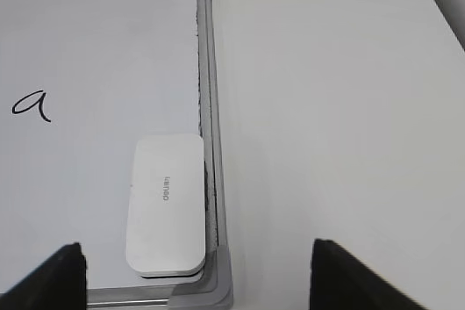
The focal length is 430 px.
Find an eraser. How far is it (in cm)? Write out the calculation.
Pixel: (167, 201)
Opposite edges: (129, 205), (203, 205)
Apparent size = 203 − 129 = 74 px
Physical size ≈ 6.1 cm
Distance from the camera = focal length × physical size ÷ apparent size = 430 × 6.1 ÷ 74 = 35.4 cm
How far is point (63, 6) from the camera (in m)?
0.565
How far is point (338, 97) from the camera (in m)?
0.441
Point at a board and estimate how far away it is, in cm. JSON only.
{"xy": [93, 179], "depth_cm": 39.8}
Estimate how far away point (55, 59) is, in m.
0.504
